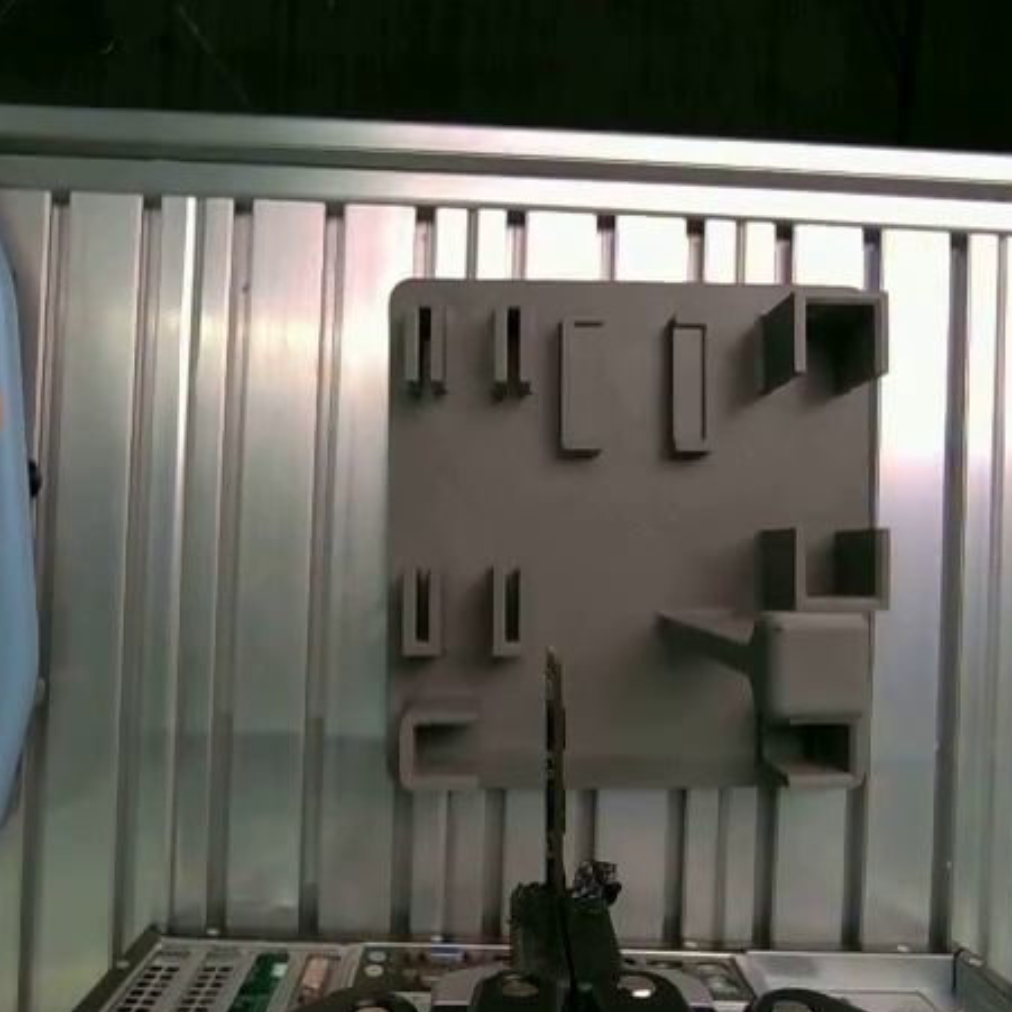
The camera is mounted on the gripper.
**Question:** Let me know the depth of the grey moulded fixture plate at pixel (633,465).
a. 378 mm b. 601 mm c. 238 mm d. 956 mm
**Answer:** a

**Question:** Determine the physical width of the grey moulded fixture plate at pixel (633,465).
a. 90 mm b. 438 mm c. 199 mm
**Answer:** c

